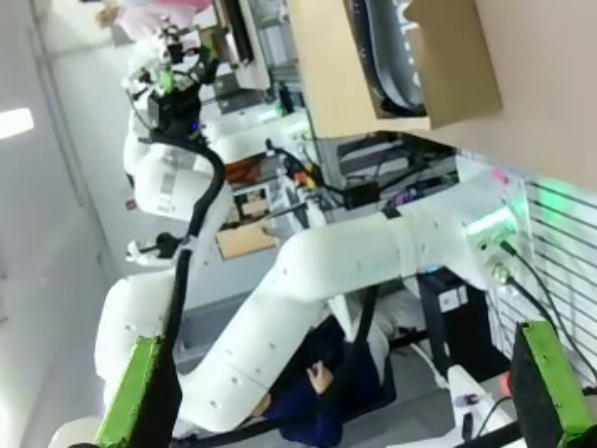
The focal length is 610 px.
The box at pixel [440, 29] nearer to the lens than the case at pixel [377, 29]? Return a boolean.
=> True
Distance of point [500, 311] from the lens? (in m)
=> It's roughly 1.142 meters from the lens.
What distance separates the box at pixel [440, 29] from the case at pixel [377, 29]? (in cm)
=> ~11.4 centimeters
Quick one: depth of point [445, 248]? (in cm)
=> Looks like 95.4 centimeters.
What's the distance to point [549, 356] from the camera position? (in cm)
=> It's 11.5 centimeters away.
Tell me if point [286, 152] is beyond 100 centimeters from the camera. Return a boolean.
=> True
